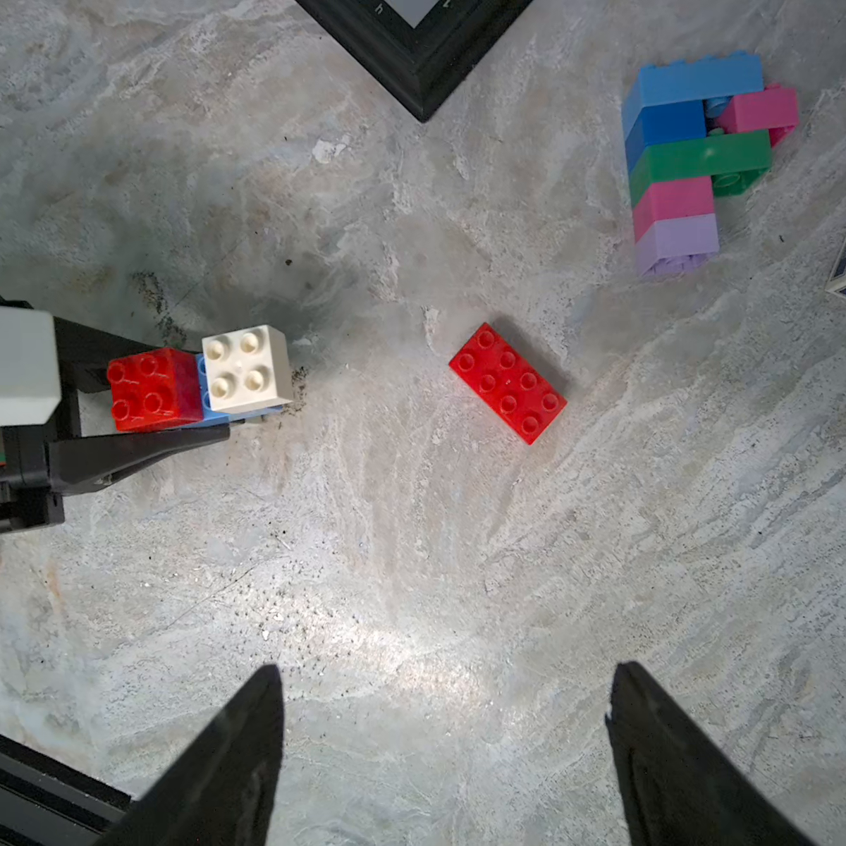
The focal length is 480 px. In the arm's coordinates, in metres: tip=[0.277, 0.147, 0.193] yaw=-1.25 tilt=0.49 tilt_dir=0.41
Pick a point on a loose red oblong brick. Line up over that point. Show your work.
Loose red oblong brick: pixel (509, 382)
Where the gripper would land: (457, 516)
Offset right in the picture ≈ 0.028 m
Offset up in the picture ≈ 0.073 m
Picture right, in the arm's axes = (cos(yaw), sin(yaw)) = (cos(-1.25), sin(-1.25)) = (0.315, -0.949)
Picture up, in the arm's axes = (-sin(yaw), cos(yaw)) = (0.949, 0.315)
Move = offset right × picture right + offset up × picture up = 0.028 × (0.315, -0.949) + 0.073 × (0.949, 0.315) = (0.078, -0.004) m
Goal = tip + move = (0.277, 0.147) + (0.078, -0.004) = (0.355, 0.143) m
Length of the move = √(0.078² + (-0.004)²) = 0.078 m
Already lined up (within 0.02 m)? 0.078 ≥ 0.02, so no
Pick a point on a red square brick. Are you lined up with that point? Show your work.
Red square brick: pixel (153, 389)
Where the gripper would land: (457, 516)
Offset right in the picture ≈ -0.144 m
Offset up in the picture ≈ 0.066 m
Picture right, in the arm's axes = (cos(yaw), sin(yaw)) = (cos(-1.25), sin(-1.25)) = (0.315, -0.949)
Picture up, in the arm's axes = (-sin(yaw), cos(yaw)) = (0.949, 0.315)
Move = offset right × picture right + offset up × picture up = -0.144 × (0.315, -0.949) + 0.066 × (0.949, 0.315) = (0.017, 0.157) m
Goal = tip + move = (0.277, 0.147) + (0.017, 0.157) = (0.294, 0.304) m
Length of the move = √(0.017² + 0.157²) = 0.158 m
Lined up (within 0.02 m)? 0.158 ≥ 0.02, so no
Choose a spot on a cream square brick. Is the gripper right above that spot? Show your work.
Cream square brick: pixel (244, 368)
Where the gripper would land: (457, 516)
Offset right in the picture ≈ -0.103 m
Offset up in the picture ≈ 0.075 m
Picture right, in the arm's axes = (cos(yaw), sin(yaw)) = (cos(-1.25), sin(-1.25)) = (0.315, -0.949)
Picture up, in the arm's axes = (-sin(yaw), cos(yaw)) = (0.949, 0.315)
Move = offset right × picture right + offset up × picture up = -0.103 × (0.315, -0.949) + 0.075 × (0.949, 0.315) = (0.039, 0.121) m
Goal = tip + move = (0.277, 0.147) + (0.039, 0.121) = (0.316, 0.268) m
Length of the move = √(0.039² + 0.121²) = 0.127 m
Lined up (within 0.02 m)? 0.127 ≥ 0.02, so no
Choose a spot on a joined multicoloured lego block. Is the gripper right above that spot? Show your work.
Joined multicoloured lego block: pixel (675, 160)
Where the gripper would land: (457, 516)
Offset right in the picture ≈ 0.113 m
Offset up in the picture ≈ 0.183 m
Picture right, in the arm's axes = (cos(yaw), sin(yaw)) = (cos(-1.25), sin(-1.25)) = (0.315, -0.949)
Picture up, in the arm's axes = (-sin(yaw), cos(yaw)) = (0.949, 0.315)
Move = offset right × picture right + offset up × picture up = 0.113 × (0.315, -0.949) + 0.183 × (0.949, 0.315) = (0.209, -0.050) m
Goal = tip + move = (0.277, 0.147) + (0.209, -0.050) = (0.486, 0.097) m
Length of the move = √(0.209² + (-0.050)²) = 0.215 m
Lined up (within 0.02 m)? 0.215 ≥ 0.02, so no
